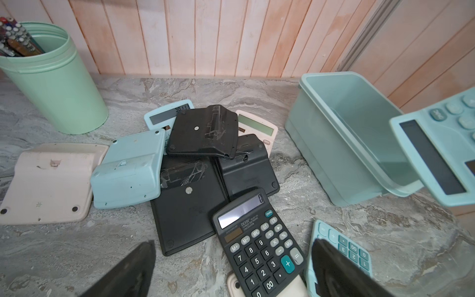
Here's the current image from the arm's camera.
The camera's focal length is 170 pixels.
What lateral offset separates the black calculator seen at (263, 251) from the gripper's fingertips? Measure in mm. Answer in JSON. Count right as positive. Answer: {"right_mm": 49}
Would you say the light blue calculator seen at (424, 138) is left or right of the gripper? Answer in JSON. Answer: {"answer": "right"}
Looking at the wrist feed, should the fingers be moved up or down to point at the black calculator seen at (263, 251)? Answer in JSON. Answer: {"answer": "down"}
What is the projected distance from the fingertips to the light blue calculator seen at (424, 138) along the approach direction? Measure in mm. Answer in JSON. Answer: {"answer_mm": 130}
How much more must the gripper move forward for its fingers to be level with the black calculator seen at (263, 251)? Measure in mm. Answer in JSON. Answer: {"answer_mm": 112}
